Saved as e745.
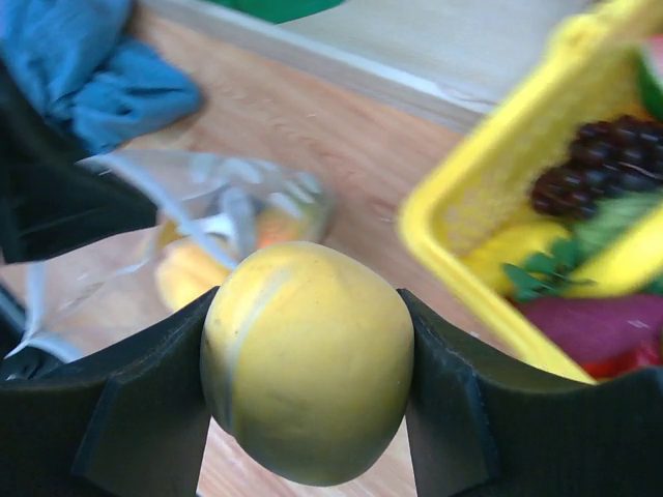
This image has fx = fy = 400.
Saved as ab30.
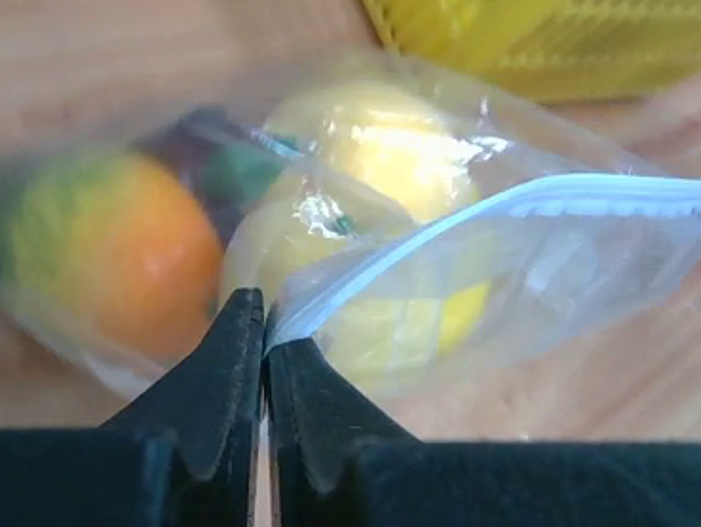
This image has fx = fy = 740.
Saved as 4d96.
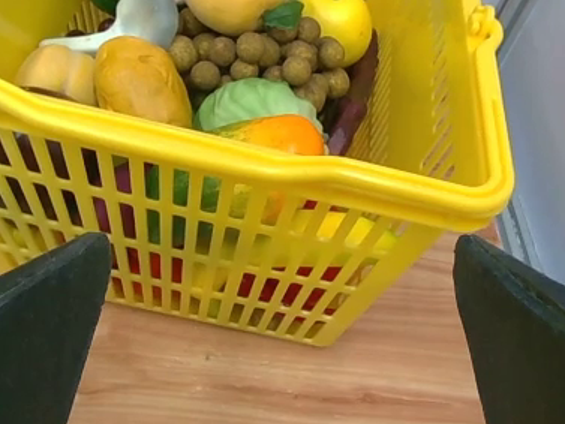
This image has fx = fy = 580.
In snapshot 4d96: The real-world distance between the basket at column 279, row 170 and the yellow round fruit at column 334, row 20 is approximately 0.311 metres.
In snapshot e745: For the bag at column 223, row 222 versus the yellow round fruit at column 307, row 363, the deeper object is the bag.
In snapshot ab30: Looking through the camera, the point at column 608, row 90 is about 0.531 metres away.
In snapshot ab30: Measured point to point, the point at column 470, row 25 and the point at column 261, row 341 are 0.310 metres apart.
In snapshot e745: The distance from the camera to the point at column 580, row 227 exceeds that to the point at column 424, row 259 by 0.159 metres.
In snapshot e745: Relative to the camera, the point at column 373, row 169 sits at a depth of 0.465 metres.
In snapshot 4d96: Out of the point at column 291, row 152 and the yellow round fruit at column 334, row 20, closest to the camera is the point at column 291, row 152.
